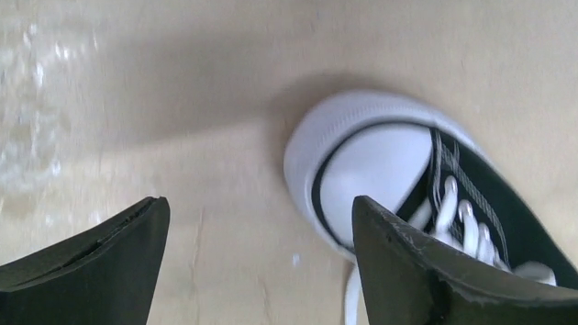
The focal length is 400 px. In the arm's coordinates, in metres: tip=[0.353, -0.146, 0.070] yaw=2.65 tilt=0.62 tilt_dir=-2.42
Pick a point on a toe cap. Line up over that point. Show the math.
Toe cap: at (366, 161)
Where the gripper would land: (236, 160)
Error right in the picture: about 0.061 m
Error up in the picture: about 0.003 m
Picture right, in the arm's axes = (cos(yaw), sin(yaw)) = (cos(2.65), sin(2.65)) = (-0.882, 0.472)
Picture up, in the arm's axes = (-sin(yaw), cos(yaw)) = (-0.472, -0.882)
Move = error right * picture right + error up * picture up = 0.061 * (-0.882, 0.472) + 0.003 * (-0.472, -0.882) = (-0.055, 0.026) m
Target = tip + move = (0.353, -0.146) + (-0.055, 0.026) = (0.298, -0.120) m
Distance to move = sqrt((-0.055)^2 + 0.026^2) = 0.061 m
Lined up before the move (within 0.02 m)? 0.061 >= 0.02, so no
